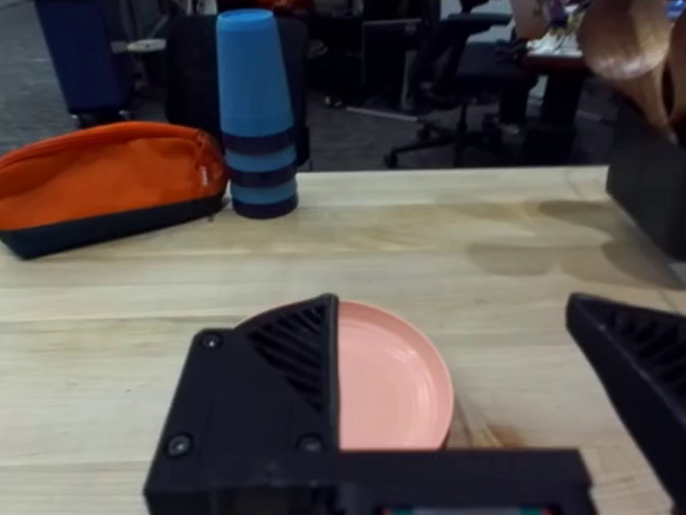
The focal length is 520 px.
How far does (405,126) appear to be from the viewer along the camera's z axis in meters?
3.185

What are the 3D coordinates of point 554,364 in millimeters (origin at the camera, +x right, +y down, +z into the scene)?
(153, 78, 382)

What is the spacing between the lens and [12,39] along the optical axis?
413.2cm

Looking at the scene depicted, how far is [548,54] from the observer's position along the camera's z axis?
1624 mm

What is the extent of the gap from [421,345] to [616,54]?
302 millimetres

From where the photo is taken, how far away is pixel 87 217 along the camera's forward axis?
1.781ft

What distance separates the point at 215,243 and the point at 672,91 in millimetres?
437

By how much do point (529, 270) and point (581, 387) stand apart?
5.21 inches

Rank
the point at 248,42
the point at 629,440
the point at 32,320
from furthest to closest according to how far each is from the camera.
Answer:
the point at 248,42 > the point at 32,320 > the point at 629,440

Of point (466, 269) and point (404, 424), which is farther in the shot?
point (466, 269)

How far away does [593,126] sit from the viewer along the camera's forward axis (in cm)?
319.5

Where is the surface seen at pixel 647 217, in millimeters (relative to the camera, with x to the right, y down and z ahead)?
(276, -36, 477)

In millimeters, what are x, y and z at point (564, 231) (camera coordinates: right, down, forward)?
(219, -26, 522)

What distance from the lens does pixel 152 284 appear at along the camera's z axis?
492mm

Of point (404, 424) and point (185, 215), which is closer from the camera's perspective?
point (404, 424)

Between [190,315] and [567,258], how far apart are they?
34.2 cm

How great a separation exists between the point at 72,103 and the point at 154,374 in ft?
9.077

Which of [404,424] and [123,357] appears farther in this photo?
[123,357]

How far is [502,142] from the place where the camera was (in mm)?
2398

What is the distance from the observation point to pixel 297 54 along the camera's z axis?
133.6 centimetres

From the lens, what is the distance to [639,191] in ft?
1.597

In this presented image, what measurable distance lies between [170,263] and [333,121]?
287.4cm

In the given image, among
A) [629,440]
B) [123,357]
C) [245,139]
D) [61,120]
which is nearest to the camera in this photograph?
[629,440]
